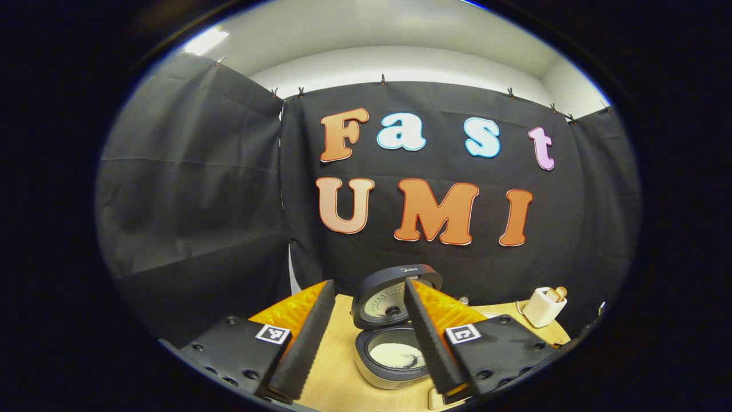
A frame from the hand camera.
Input: What's the depth of the spot at column 303, row 94 in this frame, in cm? Use a full sentence.
Output: The camera sees the spot at column 303, row 94 at a depth of 97.7 cm.
Input: What's the depth of the spot at column 261, row 167 in this frame, in cm? Use a full sentence.
Output: The camera sees the spot at column 261, row 167 at a depth of 85.9 cm.
Input: What's the depth of the spot at column 221, row 141 in this frame, in cm? Use a full sentence.
Output: The camera sees the spot at column 221, row 141 at a depth of 58.8 cm.
Input: What's the depth of the spot at column 386, row 260 in this frame, in cm? Use a full sentence.
Output: The camera sees the spot at column 386, row 260 at a depth of 83.2 cm.
Input: What's the depth of the spot at column 319, row 257 in this frame, in cm? Use a full sentence.
Output: The camera sees the spot at column 319, row 257 at a depth of 102.6 cm.
Input: What's the depth of the spot at column 249, row 128 in this frame, in cm? Use a full sentence.
Output: The camera sees the spot at column 249, row 128 at a depth of 75.4 cm.
Input: Is the spot at column 355, row 286 less than 200 cm out from the lens? Write 1 for yes and 0 for no.
Output: 1
